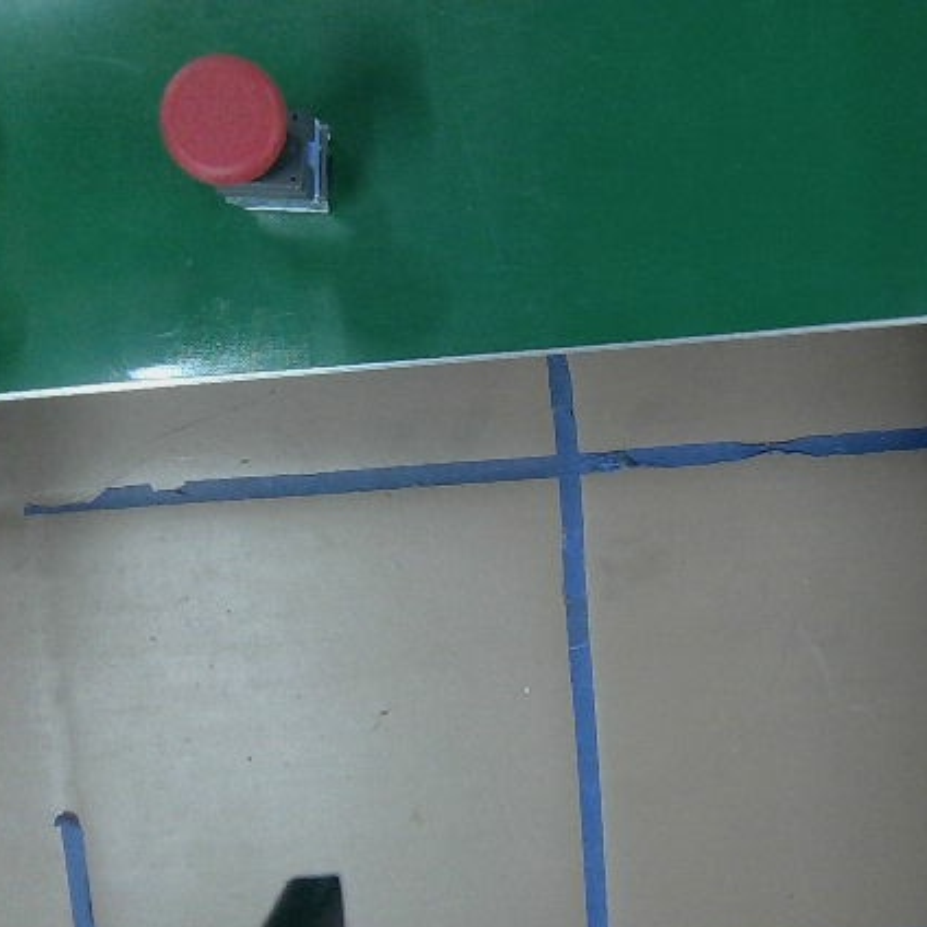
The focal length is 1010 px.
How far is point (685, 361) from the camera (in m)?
0.456
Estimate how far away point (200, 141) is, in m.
0.312
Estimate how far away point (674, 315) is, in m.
0.381
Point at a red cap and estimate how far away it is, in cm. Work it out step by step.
Pixel: (224, 119)
Edges: (224, 55), (224, 184)
Span in pixels = 184 - 55 = 129 px
Physical span ≈ 3.8 cm
Depth = focal length × physical span / span in pixels = 1010 × 3.8 / 129 = 29.8 cm
